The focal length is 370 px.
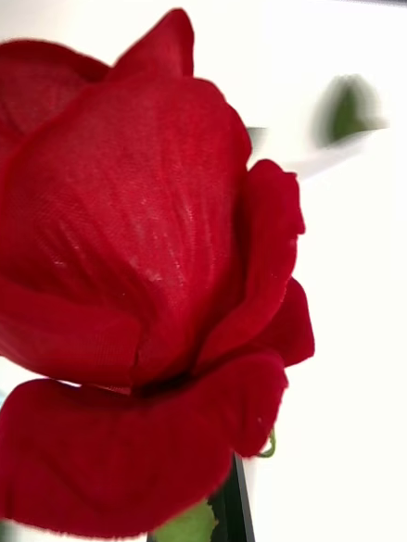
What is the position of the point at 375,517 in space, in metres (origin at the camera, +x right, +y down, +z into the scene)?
(0.147, 0.211, 0.307)

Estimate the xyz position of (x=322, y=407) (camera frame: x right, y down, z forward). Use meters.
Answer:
(0.100, 0.115, 0.306)

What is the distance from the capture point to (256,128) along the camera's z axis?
1.045 feet

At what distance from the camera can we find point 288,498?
0.301 m

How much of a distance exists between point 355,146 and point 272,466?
27.8 centimetres

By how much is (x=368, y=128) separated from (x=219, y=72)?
134mm

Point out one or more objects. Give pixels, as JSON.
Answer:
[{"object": "rose bloom", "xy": [132, 281]}]

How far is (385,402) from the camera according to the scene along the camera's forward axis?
1.018 feet

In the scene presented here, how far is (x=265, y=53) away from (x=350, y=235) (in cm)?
17.6

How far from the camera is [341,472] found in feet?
1.003

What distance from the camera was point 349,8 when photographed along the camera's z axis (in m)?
0.332

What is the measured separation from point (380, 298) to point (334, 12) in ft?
0.844

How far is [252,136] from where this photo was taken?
0.316 meters

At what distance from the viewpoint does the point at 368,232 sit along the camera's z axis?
0.314 m

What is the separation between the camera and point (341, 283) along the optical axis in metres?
0.310
